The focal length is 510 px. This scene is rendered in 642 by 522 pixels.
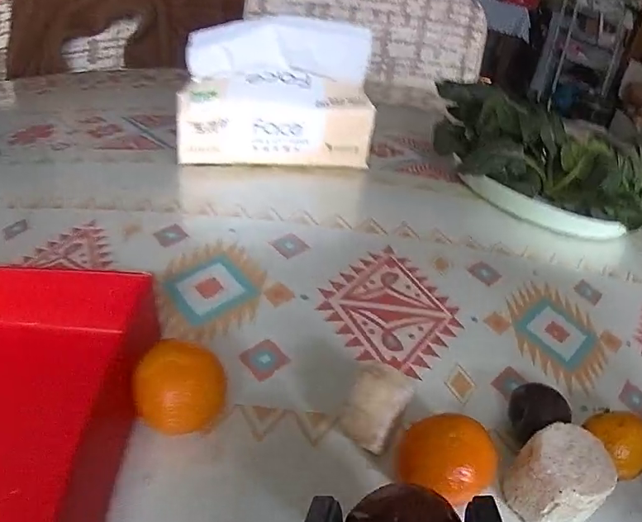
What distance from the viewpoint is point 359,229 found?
12.42 inches

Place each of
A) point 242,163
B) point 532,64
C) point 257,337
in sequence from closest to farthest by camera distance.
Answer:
point 257,337 → point 242,163 → point 532,64

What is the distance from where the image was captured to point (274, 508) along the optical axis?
0.528 ft

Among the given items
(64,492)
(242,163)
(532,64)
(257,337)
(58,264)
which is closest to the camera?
(64,492)

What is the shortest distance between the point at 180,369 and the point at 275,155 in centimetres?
22.4

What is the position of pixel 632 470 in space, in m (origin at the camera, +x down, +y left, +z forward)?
(0.077, -0.120, 0.157)

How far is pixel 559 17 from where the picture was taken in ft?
10.950

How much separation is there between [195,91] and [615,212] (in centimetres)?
31.1

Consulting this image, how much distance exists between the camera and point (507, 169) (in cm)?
34.9

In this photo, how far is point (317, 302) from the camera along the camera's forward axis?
253 millimetres

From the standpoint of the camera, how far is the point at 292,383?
8.22 inches

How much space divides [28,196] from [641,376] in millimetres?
417

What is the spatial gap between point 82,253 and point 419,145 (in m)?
0.298

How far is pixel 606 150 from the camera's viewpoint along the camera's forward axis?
0.350 metres

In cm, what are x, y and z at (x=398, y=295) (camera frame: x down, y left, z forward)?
(1.8, -4.1, 26.4)

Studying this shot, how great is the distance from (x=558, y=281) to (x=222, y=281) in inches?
7.92

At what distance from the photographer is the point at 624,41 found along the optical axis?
10.302ft

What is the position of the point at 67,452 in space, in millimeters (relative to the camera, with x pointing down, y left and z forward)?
(66, 100, 167)

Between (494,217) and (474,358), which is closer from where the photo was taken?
(474,358)

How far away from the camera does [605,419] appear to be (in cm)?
16.8

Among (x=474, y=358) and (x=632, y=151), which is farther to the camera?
(x=632, y=151)

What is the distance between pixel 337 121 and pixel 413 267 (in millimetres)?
131

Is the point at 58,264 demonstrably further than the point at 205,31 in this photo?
No
